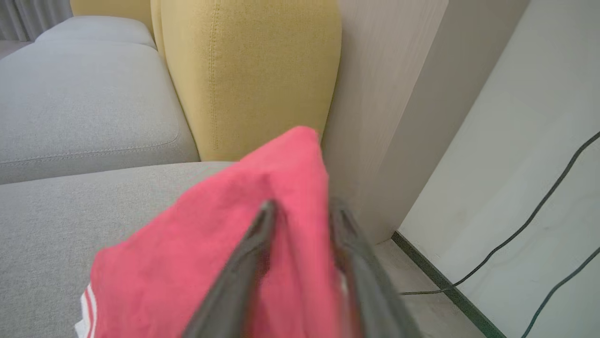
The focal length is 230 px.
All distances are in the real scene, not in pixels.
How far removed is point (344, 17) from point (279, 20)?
155mm

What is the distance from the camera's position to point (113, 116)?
513 mm

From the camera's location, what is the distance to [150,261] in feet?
0.442

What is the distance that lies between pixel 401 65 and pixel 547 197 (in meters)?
0.399

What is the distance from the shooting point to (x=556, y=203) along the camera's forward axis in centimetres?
44.0

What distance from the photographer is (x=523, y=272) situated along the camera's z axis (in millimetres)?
514

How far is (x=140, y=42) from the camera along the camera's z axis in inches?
49.32

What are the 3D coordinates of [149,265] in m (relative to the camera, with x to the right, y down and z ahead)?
(-0.088, 0.045, 0.134)

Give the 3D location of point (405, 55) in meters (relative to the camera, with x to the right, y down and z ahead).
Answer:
(0.182, -0.229, 0.395)

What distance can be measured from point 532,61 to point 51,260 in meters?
0.790

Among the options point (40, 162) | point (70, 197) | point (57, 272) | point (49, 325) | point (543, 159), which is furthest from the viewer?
point (543, 159)

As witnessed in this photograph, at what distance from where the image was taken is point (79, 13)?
1746 mm

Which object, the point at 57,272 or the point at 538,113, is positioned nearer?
the point at 57,272

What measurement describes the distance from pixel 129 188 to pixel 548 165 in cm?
74.6

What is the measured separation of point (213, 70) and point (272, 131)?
0.538 feet

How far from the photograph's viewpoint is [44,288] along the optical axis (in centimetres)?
19.7

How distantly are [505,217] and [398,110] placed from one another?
36.8cm

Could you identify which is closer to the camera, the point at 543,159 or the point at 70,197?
the point at 70,197

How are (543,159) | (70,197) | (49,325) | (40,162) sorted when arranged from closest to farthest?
(49,325) → (70,197) → (40,162) → (543,159)

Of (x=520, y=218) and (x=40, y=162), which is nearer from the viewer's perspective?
(x=40, y=162)

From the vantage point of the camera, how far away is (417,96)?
416mm

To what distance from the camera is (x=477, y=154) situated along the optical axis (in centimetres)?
53.8

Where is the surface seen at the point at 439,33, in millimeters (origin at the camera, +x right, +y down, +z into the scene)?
(217, -241, 352)
